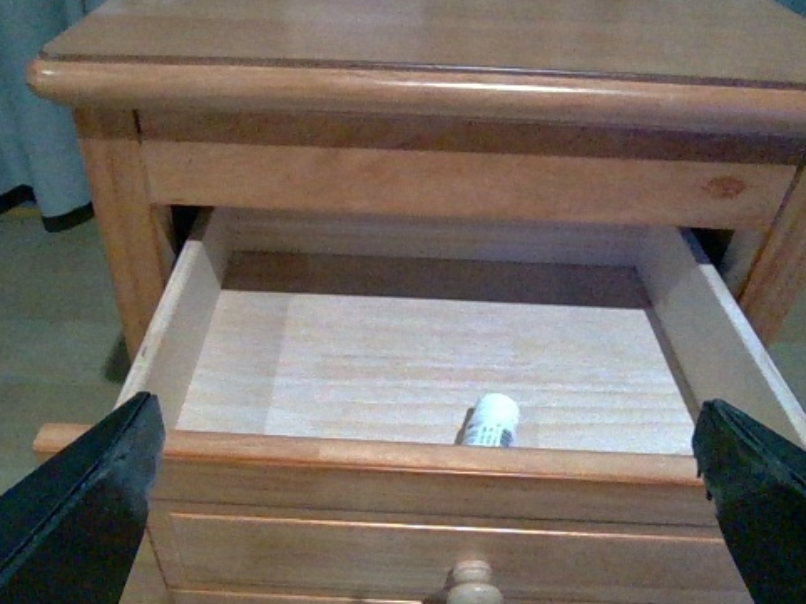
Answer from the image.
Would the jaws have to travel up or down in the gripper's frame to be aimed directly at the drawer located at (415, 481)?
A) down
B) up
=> A) down
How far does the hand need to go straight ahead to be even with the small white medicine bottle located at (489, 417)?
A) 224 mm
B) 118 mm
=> A) 224 mm
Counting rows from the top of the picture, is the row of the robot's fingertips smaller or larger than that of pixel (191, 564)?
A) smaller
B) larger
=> A) smaller
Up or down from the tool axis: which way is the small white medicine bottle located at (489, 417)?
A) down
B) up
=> A) down
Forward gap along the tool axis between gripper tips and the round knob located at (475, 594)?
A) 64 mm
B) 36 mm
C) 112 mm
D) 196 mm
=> C) 112 mm
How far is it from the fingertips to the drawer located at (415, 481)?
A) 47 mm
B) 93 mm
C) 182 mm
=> C) 182 mm
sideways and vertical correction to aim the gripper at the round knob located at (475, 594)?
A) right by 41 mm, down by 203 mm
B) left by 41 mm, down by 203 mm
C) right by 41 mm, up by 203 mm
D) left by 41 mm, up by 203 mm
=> A) right by 41 mm, down by 203 mm
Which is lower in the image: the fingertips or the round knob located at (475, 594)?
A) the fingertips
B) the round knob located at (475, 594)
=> B) the round knob located at (475, 594)
